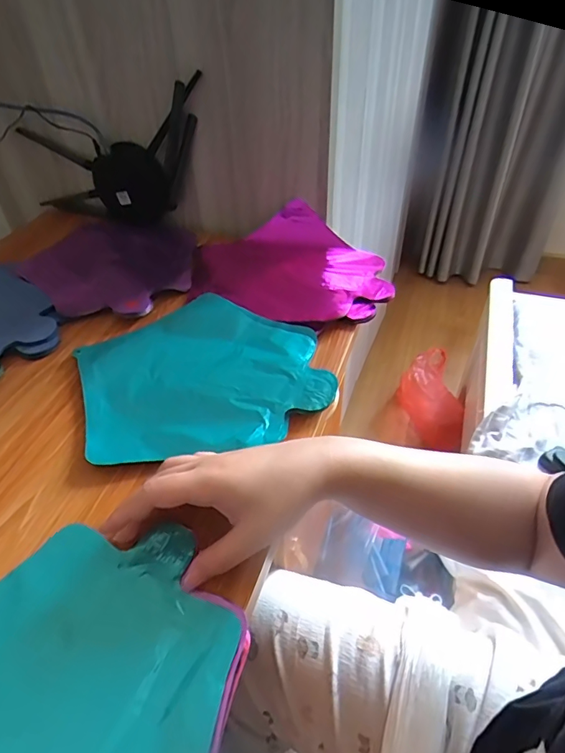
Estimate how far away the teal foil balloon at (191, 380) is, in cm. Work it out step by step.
Endpoints: (84, 417), (337, 377)
Actual size: about 25.9 cm
Size in pixels = sqrt((337 - 84)^2 + (417 - 377)^2) = 256 px
Focal length: about 470 px
Depth = focal length * actual size / size in pixels = 470 * 25.9 / 256 = 47.6 cm
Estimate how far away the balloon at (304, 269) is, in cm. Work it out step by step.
Endpoints: (201, 246), (393, 297)
Actual size: about 25.1 cm
Size in pixels = sqrt((393 - 201)^2 + (297 - 246)^2) = 199 px
Depth = focal length * actual size / size in pixels = 470 * 25.1 / 199 = 59.3 cm
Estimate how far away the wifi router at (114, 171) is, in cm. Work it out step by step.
Endpoints: (16, 130), (195, 128)
Actual size: about 26.1 cm
Size in pixels = sqrt((195 - 16)^2 + (130 - 128)^2) = 179 px
Depth = focal length * actual size / size in pixels = 470 * 26.1 / 179 = 68.5 cm
